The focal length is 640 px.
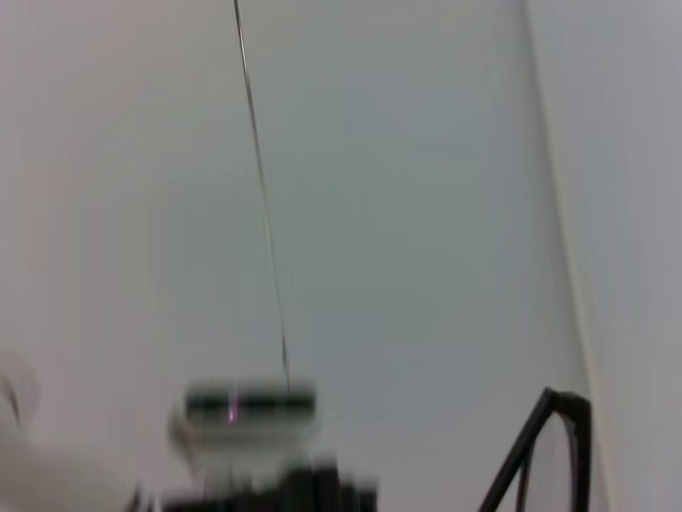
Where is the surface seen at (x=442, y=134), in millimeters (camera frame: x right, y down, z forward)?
(120, -156, 820)

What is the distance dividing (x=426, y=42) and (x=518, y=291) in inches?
13.19

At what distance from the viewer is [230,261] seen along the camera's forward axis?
817 mm

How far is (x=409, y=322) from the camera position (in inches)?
32.07

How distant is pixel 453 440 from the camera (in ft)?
2.662

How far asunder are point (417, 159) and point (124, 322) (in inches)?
16.55

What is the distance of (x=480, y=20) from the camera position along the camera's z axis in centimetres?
80.6

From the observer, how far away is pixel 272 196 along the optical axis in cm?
81.4

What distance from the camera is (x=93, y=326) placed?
0.805 m

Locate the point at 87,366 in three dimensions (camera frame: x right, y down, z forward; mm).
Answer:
(-320, 134, 800)

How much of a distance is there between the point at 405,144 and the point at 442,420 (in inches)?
13.82

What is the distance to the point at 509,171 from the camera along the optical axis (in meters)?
0.828

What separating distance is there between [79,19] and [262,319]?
1.466 feet

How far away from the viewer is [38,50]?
32.35 inches

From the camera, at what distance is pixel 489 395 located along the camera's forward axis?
2.687 feet

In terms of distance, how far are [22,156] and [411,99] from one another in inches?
19.30

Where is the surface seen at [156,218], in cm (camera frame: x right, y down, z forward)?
(-24.3, -5.0, 81.8)

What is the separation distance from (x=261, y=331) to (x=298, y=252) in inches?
4.35
